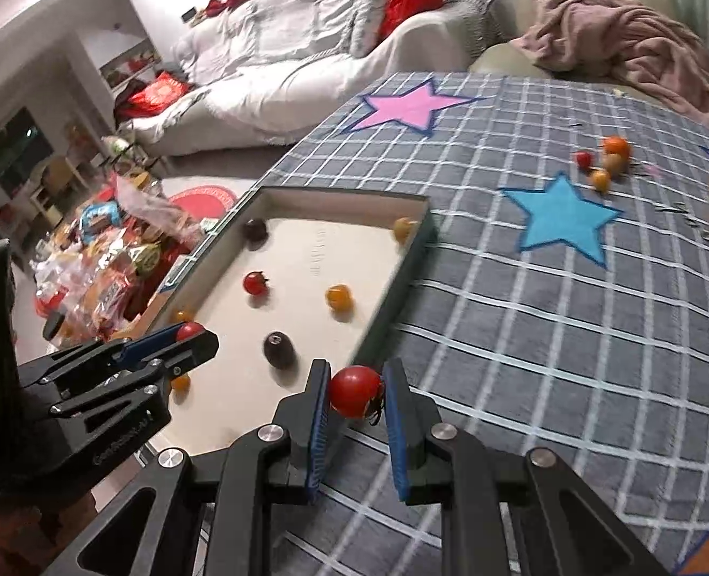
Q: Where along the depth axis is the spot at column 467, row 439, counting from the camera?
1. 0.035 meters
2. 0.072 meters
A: 2. 0.072 meters
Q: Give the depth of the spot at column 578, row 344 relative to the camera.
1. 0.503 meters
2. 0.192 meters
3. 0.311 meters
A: 2. 0.192 meters
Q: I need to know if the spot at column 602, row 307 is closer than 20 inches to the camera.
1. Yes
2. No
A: 1. Yes
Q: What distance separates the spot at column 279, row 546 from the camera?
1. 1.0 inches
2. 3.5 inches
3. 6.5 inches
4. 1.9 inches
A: 3. 6.5 inches
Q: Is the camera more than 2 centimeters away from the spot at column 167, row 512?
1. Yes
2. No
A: 1. Yes
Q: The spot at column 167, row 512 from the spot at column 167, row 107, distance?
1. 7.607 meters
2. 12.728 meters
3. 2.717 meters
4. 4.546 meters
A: 3. 2.717 meters
